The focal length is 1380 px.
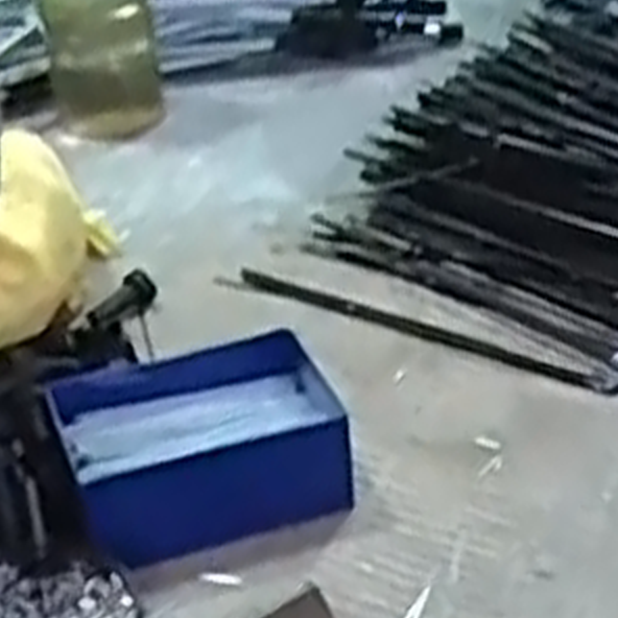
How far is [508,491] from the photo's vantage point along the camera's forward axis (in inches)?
22.44

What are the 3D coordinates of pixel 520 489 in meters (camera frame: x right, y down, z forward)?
(0.088, 0.075, 0.571)

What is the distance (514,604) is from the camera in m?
0.510

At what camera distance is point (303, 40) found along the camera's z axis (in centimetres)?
105.9

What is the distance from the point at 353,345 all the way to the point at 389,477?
0.109m

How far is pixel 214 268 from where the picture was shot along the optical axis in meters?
0.770

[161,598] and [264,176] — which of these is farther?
[264,176]

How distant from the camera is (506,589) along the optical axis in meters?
0.519

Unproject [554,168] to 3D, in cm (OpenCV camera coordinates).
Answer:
(13.6, -7.8, 77.3)

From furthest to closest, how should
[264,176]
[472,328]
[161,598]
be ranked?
[264,176] > [472,328] > [161,598]

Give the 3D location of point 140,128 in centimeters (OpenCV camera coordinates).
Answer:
(-11.3, -12.1, 97.6)

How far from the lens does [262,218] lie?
32.85 inches

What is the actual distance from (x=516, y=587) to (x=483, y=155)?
0.327 m

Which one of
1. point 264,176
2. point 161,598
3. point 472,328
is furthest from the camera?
point 264,176

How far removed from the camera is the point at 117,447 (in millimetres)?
586

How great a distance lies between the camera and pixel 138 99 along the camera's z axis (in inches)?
38.02

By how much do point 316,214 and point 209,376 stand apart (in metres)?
0.231

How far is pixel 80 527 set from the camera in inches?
20.98

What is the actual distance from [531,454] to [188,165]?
41.7 centimetres

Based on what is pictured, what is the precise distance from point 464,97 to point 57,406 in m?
0.357

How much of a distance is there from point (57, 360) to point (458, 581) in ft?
0.714
